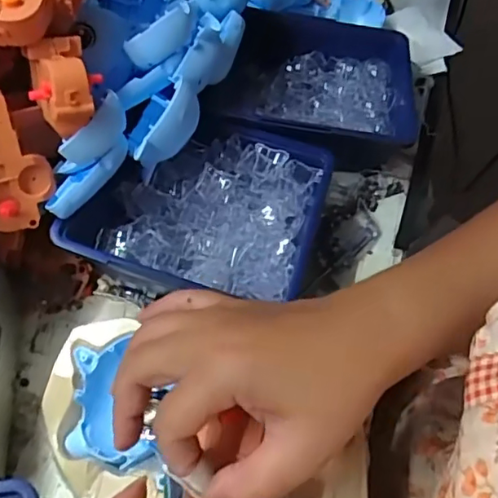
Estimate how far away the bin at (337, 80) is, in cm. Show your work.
Edges: (206, 98), (417, 133)
Physical span ≈ 18.3 cm
Span in pixels = sqrt((417 - 206)^2 + (133 - 98)^2) = 214 px
Focal length ≈ 550 px
Distance = focal length * physical span / span in pixels = 550 * 18.3 / 214 = 47.0 cm
